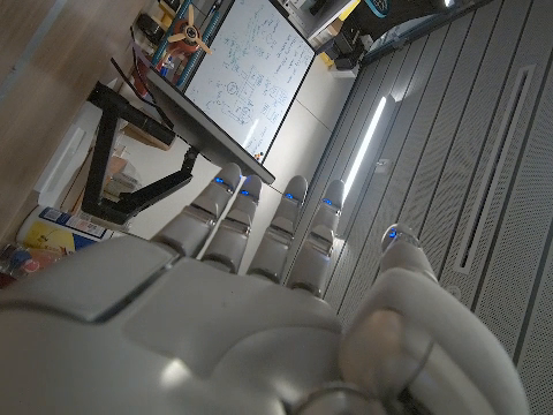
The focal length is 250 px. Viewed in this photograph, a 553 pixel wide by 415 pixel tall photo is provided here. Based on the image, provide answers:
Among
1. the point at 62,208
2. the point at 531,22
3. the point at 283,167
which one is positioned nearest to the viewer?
the point at 62,208

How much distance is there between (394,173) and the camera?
1871 millimetres

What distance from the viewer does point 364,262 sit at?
176.6 centimetres

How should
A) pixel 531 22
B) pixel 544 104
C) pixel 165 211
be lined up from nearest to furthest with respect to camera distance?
pixel 544 104, pixel 531 22, pixel 165 211

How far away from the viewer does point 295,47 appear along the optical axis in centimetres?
227.4

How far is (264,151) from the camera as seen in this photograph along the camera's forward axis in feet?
7.567

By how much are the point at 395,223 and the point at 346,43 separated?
5.371 ft

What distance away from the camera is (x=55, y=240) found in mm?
774

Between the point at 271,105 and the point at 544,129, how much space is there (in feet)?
6.046

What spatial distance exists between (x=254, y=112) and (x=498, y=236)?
6.170 ft

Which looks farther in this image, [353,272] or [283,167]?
[283,167]

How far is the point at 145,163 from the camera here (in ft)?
7.092

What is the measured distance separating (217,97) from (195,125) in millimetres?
1557

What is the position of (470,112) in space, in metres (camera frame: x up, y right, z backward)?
(0.581, 1.284, -1.551)

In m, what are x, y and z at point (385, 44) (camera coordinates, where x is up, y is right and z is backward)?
(1.581, 1.150, -2.592)

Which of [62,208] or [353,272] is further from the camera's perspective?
[353,272]

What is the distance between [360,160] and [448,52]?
1.065 metres

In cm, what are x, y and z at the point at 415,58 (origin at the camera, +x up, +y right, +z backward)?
(126.8, 128.0, -223.2)

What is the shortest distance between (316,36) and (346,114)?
2.574ft

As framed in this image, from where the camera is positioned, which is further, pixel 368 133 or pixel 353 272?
pixel 368 133

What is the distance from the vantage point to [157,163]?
2192 millimetres

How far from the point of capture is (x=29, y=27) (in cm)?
29.3

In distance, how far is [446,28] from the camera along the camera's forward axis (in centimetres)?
205.2
